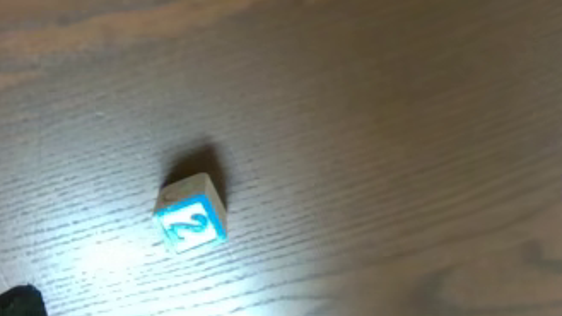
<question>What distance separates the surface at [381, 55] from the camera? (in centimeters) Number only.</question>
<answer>29.7</answer>
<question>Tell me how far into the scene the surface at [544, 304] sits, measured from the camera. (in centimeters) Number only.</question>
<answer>36.4</answer>
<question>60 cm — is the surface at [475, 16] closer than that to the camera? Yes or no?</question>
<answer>Yes.</answer>
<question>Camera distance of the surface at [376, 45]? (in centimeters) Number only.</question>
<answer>29.5</answer>
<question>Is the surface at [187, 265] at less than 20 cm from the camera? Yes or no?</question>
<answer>No.</answer>
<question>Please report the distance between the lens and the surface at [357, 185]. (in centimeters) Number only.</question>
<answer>32.2</answer>
